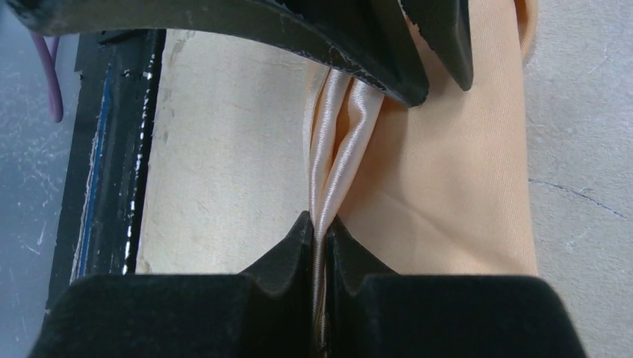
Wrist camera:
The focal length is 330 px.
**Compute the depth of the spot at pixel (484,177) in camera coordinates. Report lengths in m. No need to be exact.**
roughly 0.13m

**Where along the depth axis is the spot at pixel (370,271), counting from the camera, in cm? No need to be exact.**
roughly 8cm

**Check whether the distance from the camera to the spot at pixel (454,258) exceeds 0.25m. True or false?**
false

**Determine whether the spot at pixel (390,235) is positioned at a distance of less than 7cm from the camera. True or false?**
false

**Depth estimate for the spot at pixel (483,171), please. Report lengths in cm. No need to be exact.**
roughly 13cm

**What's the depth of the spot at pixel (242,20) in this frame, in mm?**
roughly 74mm

